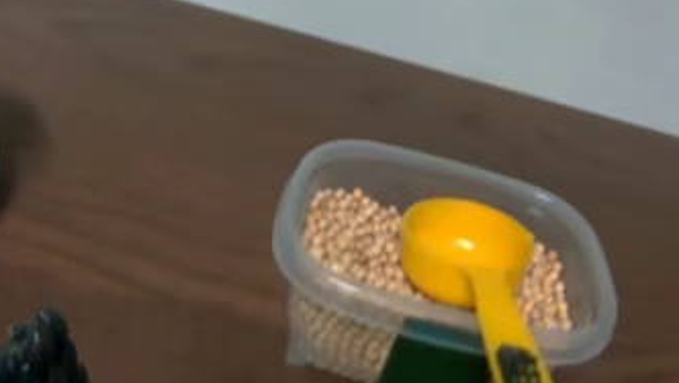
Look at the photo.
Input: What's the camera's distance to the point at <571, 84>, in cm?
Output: 62.9 cm
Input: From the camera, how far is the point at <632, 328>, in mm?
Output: 384 mm
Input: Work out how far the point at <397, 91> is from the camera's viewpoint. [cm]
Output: 57.1 cm
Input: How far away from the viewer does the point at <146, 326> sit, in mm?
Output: 325 mm
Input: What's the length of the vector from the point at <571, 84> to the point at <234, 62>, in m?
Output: 0.324 m
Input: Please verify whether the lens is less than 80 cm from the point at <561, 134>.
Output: Yes
